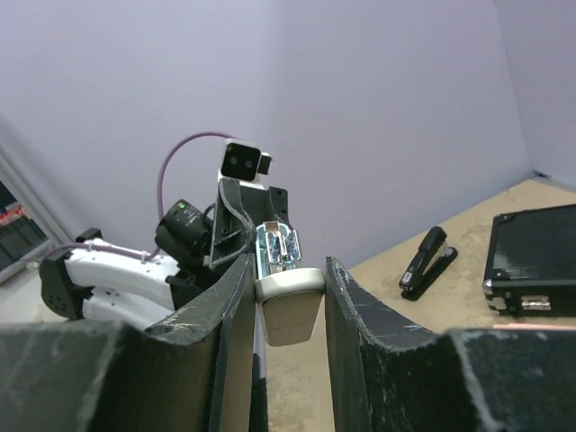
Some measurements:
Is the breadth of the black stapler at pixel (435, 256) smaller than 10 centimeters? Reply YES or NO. YES
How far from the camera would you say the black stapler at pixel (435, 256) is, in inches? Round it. 27 inches
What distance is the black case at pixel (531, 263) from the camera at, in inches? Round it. 20 inches
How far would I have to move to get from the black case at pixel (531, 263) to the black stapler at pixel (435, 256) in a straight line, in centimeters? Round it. 18 centimeters
